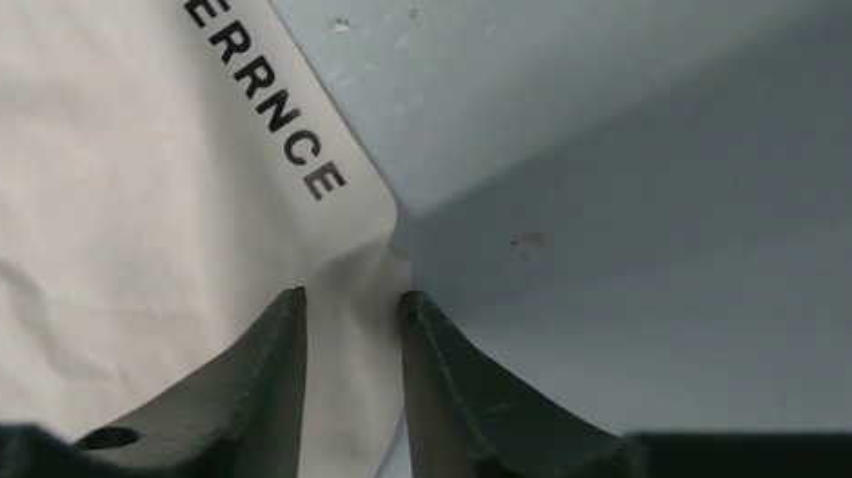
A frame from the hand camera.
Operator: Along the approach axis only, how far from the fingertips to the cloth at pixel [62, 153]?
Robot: Roughly 0.041 meters ahead of the tips.
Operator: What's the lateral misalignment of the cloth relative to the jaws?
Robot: For the cloth: 0.070 meters left.
